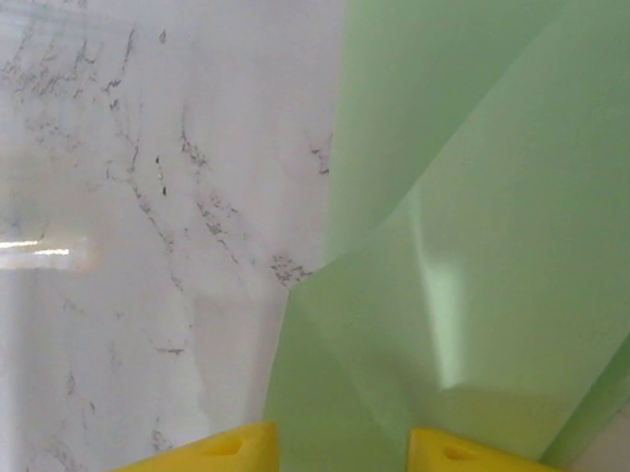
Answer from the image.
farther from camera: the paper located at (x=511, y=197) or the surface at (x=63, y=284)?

The surface at (x=63, y=284).

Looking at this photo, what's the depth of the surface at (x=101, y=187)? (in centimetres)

19.4cm.

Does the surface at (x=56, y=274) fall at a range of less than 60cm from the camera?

Yes.

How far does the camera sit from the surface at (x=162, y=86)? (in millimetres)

155mm.

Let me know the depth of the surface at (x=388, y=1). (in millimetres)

92mm.

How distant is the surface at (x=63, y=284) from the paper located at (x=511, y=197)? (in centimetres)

21.5cm.

